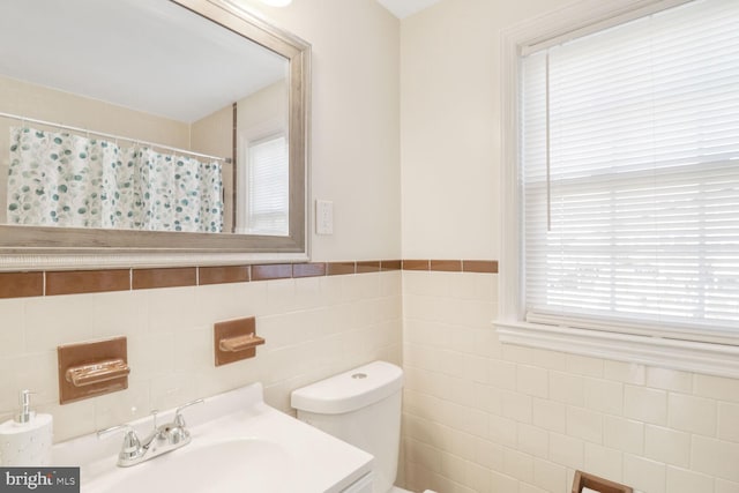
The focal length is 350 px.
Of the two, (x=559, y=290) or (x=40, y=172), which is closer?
(x=40, y=172)

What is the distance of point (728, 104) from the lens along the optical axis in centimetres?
107

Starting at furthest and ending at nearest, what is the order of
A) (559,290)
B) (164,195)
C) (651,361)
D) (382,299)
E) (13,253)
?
1. (382,299)
2. (559,290)
3. (651,361)
4. (164,195)
5. (13,253)

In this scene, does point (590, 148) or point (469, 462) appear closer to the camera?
point (590, 148)

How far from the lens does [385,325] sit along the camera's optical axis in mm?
1648

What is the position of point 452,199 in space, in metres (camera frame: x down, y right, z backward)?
(-0.21, 0.37, -1.58)

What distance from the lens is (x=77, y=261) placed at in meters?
0.80

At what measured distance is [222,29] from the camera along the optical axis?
1.06 meters

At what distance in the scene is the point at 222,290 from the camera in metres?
1.06

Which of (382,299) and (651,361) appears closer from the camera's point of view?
(651,361)

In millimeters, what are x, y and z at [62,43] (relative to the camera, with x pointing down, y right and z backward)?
(-460, -695, -803)

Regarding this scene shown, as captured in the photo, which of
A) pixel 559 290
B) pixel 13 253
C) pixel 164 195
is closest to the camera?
pixel 13 253

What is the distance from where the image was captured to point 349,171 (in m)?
1.48

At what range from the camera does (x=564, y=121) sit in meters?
1.34

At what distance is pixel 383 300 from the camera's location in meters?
1.64

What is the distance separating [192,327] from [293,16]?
3.62 ft

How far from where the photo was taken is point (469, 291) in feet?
5.03

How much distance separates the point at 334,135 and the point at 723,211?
1304mm

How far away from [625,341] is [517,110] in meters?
0.93

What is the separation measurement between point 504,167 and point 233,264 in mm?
1078

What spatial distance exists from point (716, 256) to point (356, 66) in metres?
1.44

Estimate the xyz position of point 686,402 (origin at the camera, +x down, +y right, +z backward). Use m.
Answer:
(0.49, 0.99, -1.11)

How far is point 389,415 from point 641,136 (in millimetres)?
1326
